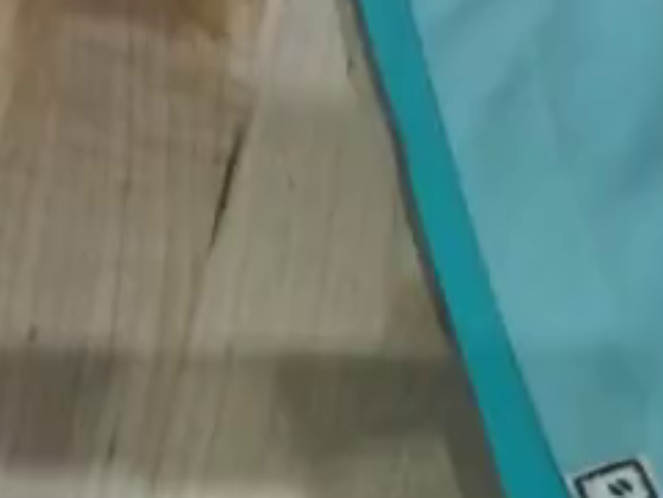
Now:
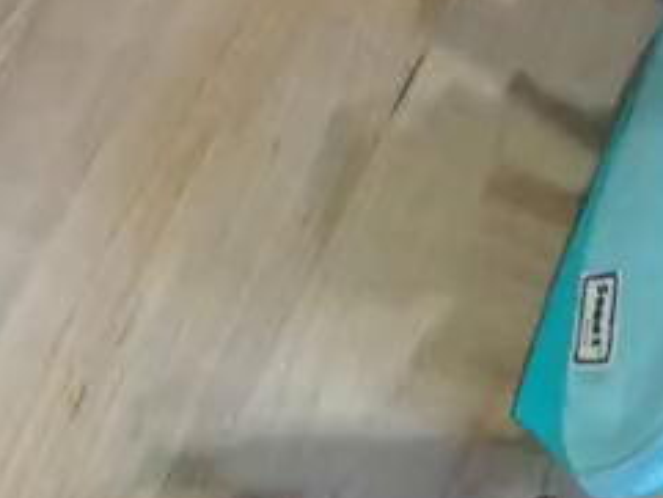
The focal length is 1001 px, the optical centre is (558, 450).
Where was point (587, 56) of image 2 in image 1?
hidden
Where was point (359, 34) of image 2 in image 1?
[126, 119]
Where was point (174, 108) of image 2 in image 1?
out of view
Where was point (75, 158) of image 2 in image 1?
out of view
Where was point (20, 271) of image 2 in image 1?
out of view
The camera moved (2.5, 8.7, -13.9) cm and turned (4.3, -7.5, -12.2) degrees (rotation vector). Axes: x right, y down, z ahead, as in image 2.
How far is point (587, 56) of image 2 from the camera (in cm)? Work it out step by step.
Match in image 1: hidden, so can't triangulate
Estimated depth: about 41.0 cm
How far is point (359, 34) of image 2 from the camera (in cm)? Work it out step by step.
Match in image 1: (126, 119)
Lens distortion: small
With the camera's turn undone = (126, 119) rotated by (-4.3, 7.5, 12.2) degrees = (347, 147)
Shift in y = 147 - 34 = 113 px
Pixels from centre = 147 - 450 = -303 px
Depth = (focal length * move down - pixels from centre * move ahead) / shift = (1001 * 8.7 - (-303) * (-13.9)) / 113 = (8708.7 - 4211.7) / 113 = 4497 / 113 = 39.8 cm
